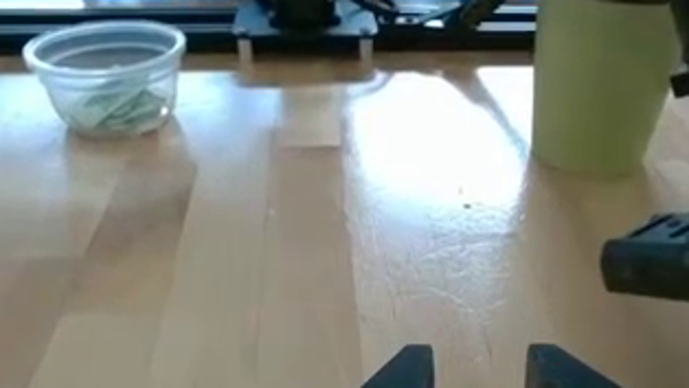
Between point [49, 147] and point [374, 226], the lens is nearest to point [374, 226].
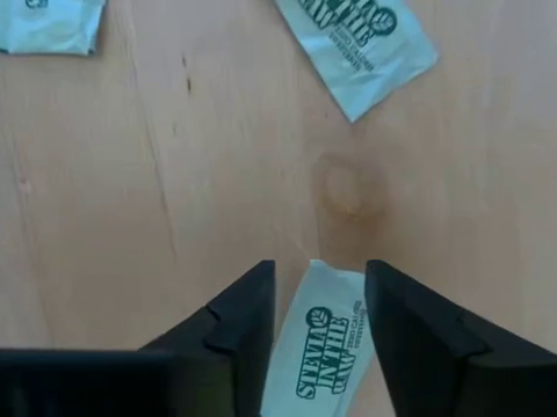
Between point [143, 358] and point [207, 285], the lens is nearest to point [143, 358].
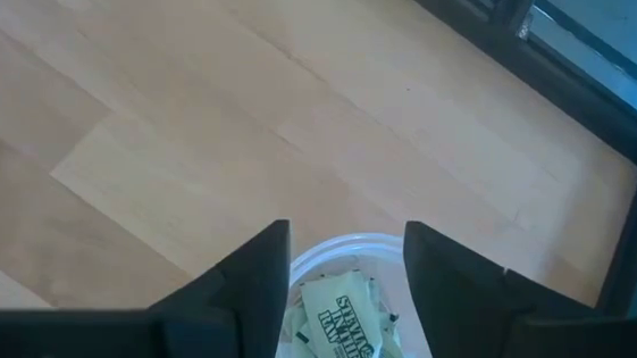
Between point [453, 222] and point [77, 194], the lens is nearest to point [77, 194].
